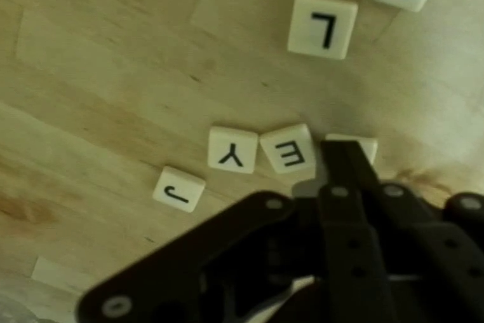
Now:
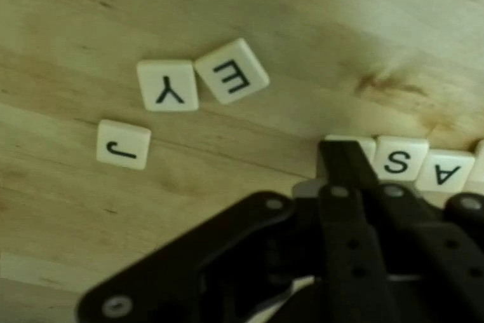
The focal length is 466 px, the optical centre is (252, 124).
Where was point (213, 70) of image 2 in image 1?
[275, 146]
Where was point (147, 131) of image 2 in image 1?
[203, 183]
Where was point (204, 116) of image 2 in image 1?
[257, 178]
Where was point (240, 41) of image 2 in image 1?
[303, 126]
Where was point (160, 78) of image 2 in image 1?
[227, 144]
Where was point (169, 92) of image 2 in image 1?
[232, 156]
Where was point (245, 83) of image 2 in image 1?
[300, 160]
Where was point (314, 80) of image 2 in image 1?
hidden
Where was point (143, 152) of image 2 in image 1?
[195, 198]
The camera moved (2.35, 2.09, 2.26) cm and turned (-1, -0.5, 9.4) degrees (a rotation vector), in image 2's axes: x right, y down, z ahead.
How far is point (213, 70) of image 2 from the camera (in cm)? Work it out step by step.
In image 1: (275, 146)
Lens distortion: small
Corrected for the turn = (275, 146) rotated by (1, 0.5, -9.4) degrees = (282, 134)
Shift in x = 282 − 213 = 69 px
Pixels from centre = 282 − 252 = 30 px
Depth = (focal length × move right − pixels from centre × move ahead) / shift = (466 × 2.35 − 30 × 2.26) / 69 = (1095.1 − 67.8) / 69 = 1027.3 / 69 = 14.9 cm
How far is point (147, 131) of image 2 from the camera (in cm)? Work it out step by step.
In image 1: (203, 183)
Lens distortion: small
Corrected for the turn = (203, 183) rotated by (1, 0.5, -9.4) degrees = (217, 182)
Shift in x = 217 − 147 = 70 px
Pixels from centre = 217 − 252 = -35 px
Depth = (focal length × move right − pixels from centre × move ahead) / shift = (466 × 2.35 − (-35) × 2.26) / 70 = (1095.1 − (-79.1)) / 70 = 1174.2 / 70 = 16.8 cm
